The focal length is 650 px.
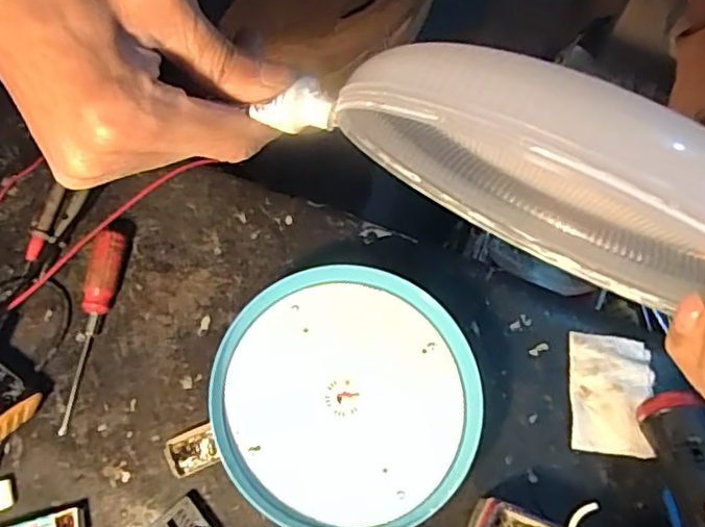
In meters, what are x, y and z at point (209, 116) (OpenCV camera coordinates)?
(-0.054, -0.056, 0.241)

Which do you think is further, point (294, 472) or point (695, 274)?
point (294, 472)

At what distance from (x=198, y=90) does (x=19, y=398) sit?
0.32 metres

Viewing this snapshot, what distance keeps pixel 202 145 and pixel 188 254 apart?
30.2 cm

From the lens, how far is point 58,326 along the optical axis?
1.656 ft

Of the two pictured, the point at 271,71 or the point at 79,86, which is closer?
the point at 79,86

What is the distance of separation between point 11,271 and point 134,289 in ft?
0.33

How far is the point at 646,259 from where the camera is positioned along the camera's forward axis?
1.017ft

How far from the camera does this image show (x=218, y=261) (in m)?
0.53

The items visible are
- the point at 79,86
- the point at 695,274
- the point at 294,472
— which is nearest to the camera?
the point at 79,86

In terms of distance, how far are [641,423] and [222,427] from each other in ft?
0.98

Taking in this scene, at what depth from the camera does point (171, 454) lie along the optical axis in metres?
0.47

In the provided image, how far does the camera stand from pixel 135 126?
8.80 inches

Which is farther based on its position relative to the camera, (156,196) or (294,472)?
(156,196)

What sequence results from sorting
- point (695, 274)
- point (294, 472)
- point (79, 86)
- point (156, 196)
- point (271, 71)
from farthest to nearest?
point (156, 196), point (294, 472), point (695, 274), point (271, 71), point (79, 86)

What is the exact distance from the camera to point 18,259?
1.714 feet

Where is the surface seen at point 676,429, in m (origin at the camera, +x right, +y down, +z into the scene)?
(0.223, 0.114, 0.469)

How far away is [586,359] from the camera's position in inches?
20.42

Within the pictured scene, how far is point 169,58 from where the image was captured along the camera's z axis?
9.48 inches

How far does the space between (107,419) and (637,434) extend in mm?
391

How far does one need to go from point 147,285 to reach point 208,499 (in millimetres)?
170

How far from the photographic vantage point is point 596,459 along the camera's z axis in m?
0.50

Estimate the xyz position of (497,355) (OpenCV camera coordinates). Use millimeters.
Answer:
(113, 72, 523)
